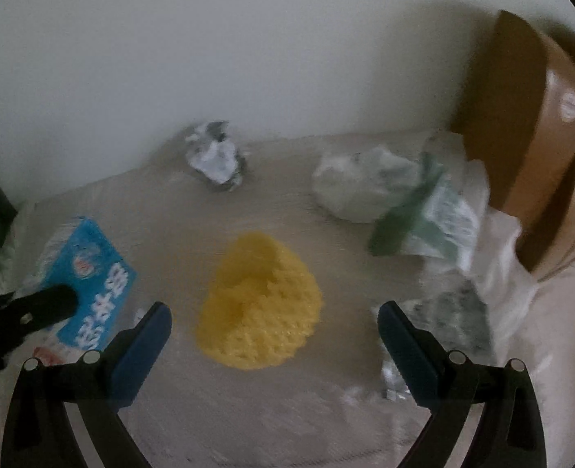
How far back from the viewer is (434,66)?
17.3 cm

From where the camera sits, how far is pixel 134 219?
7.79 inches

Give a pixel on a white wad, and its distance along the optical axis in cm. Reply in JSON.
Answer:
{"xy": [356, 181], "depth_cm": 16.5}

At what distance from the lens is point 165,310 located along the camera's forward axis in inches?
3.83

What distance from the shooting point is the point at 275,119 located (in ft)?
0.754

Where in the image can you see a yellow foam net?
(260,304)

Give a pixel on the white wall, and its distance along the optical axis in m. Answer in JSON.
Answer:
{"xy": [193, 47], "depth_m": 0.154}

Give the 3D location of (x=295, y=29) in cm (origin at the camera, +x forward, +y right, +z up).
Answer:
(15.2, 0.9, 16.4)

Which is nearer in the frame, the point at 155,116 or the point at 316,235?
the point at 316,235

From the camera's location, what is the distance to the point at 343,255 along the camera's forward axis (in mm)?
175

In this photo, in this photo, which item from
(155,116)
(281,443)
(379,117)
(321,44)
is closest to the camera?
(281,443)

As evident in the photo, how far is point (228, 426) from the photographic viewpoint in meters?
0.123

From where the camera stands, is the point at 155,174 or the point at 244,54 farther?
the point at 155,174

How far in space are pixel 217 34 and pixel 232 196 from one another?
140mm

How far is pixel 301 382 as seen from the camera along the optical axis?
137 mm

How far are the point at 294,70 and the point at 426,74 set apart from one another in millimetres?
133

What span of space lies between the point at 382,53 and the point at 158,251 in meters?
0.258

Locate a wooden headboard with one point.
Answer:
[527,120]

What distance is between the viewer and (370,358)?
0.462 ft

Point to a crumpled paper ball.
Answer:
(217,159)

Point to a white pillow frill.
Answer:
(499,235)

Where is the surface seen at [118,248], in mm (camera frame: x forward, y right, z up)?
(186, -148, -13)

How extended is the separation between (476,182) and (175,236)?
275 mm
